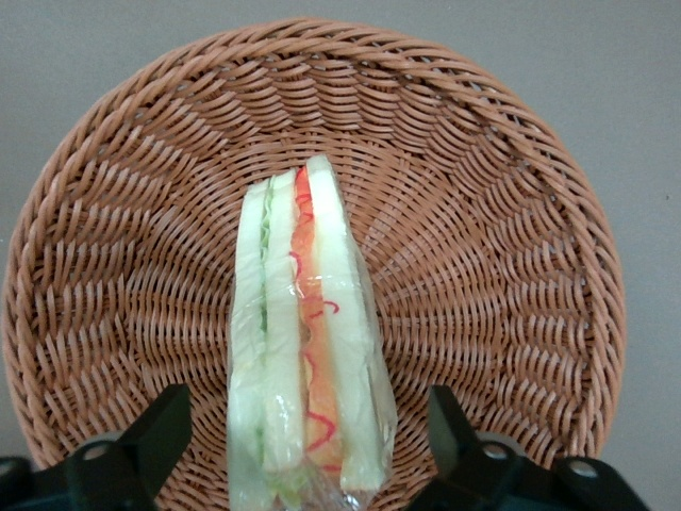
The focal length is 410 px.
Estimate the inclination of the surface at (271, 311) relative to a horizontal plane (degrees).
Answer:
44
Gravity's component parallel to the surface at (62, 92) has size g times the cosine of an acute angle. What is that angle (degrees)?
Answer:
90
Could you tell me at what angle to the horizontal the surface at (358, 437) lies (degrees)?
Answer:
26
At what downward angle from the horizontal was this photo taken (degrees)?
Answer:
85
